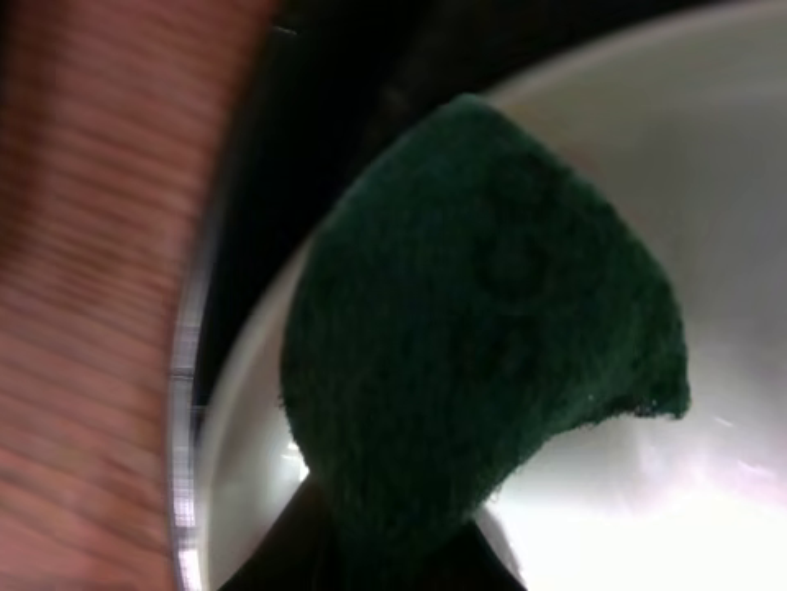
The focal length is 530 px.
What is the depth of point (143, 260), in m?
0.106
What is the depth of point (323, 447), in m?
0.070
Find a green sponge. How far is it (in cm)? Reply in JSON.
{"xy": [486, 334], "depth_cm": 6.8}
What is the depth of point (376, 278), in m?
0.069
